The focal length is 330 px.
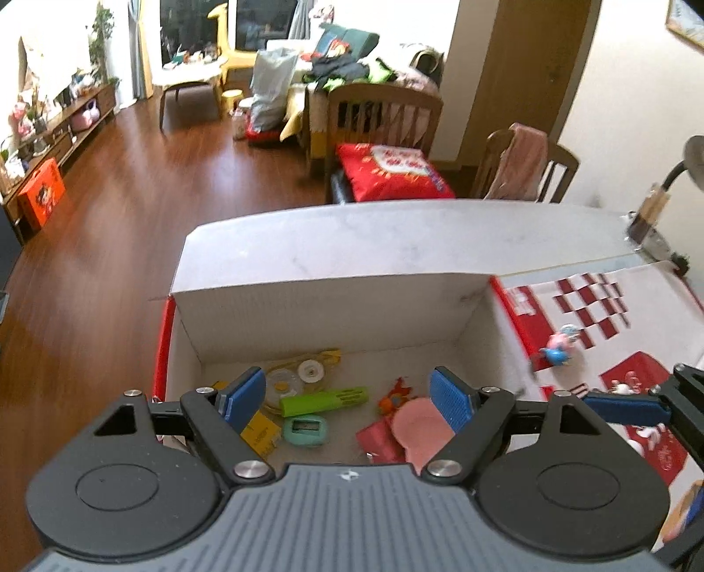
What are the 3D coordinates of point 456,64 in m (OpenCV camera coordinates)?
(0.676, -1.428, 1.604)

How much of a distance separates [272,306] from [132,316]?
123.3 cm

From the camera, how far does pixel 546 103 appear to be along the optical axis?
6.452 feet

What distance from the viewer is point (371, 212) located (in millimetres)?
498

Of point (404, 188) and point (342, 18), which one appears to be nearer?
point (404, 188)

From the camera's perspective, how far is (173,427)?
0.288 ft

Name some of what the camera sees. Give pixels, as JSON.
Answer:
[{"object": "cloth", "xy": [650, 308]}]

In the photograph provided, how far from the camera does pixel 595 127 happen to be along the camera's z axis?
0.849 m

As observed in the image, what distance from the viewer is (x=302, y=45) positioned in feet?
10.237

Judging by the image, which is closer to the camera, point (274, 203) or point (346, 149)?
point (346, 149)

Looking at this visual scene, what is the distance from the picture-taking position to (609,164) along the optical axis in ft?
2.779

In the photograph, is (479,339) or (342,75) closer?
(479,339)

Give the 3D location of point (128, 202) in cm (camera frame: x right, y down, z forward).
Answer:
(-135.0, -56.8, 165.0)

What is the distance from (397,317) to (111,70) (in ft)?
14.833

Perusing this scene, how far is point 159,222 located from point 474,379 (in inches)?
69.53

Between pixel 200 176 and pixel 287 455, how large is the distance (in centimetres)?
205.9

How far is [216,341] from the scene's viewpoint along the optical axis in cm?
27.4

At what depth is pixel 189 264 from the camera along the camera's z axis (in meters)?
0.392
